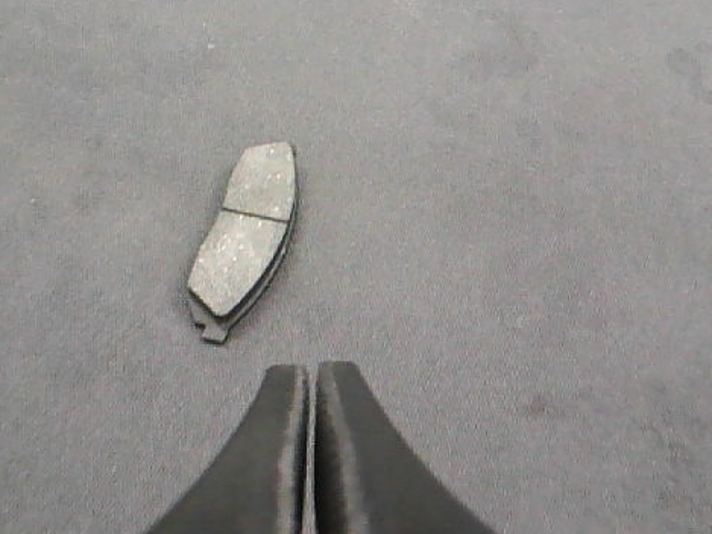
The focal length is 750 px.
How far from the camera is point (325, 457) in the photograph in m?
0.100

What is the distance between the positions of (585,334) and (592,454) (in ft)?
0.183

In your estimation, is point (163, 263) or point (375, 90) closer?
point (163, 263)

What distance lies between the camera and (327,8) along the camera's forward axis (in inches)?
18.04

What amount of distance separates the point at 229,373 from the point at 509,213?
0.536 feet

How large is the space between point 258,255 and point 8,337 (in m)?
0.114

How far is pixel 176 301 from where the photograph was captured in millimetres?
337

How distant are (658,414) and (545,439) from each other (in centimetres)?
5.1

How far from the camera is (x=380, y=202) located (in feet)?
1.240

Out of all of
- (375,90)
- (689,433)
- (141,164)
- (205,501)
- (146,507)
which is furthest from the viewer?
(375,90)

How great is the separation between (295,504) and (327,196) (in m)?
0.303

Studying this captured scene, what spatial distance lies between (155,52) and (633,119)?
10.80 inches

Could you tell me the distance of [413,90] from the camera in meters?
0.427

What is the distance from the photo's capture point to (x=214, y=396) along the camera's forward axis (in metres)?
0.314

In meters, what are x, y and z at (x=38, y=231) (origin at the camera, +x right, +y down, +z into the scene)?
(-0.150, -0.017, 0.347)

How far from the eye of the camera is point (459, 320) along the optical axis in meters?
0.346

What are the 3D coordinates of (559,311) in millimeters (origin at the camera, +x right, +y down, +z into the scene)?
(94, 20, 355)

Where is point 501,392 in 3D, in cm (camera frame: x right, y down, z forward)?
(6.2, 5.4, 33.0)

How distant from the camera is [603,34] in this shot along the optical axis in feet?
1.545

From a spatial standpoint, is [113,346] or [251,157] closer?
[113,346]

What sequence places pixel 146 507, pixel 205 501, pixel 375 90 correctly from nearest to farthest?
pixel 205 501, pixel 146 507, pixel 375 90

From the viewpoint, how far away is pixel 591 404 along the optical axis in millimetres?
331

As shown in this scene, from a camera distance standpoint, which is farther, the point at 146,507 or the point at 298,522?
the point at 146,507
